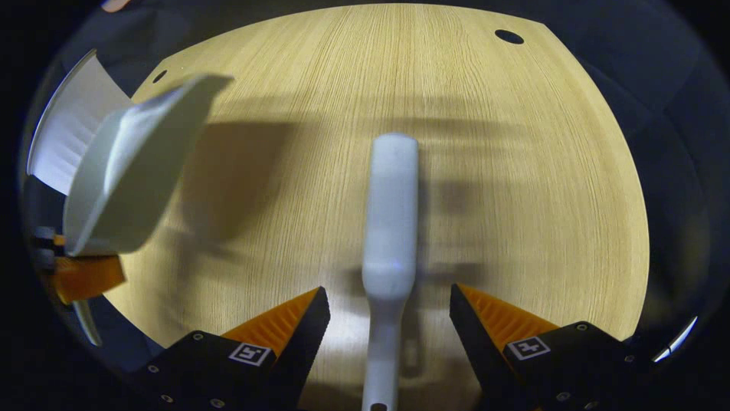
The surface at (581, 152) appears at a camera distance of 0.180 m.
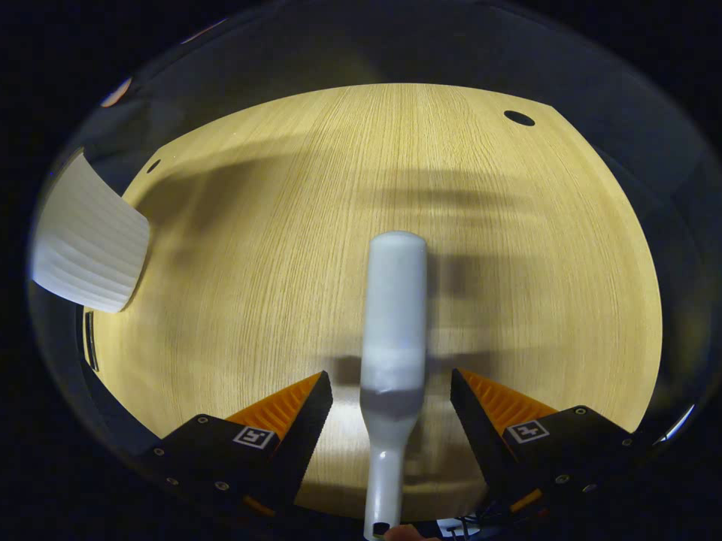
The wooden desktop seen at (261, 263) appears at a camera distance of 0.196 m.
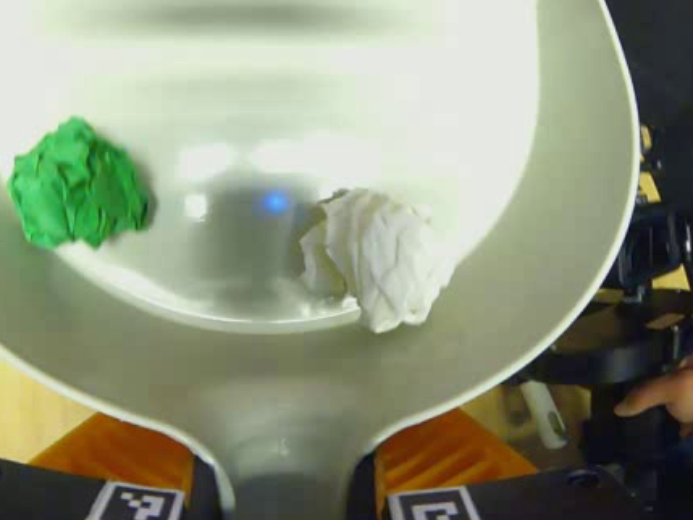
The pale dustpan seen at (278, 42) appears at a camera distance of 0.146 m.
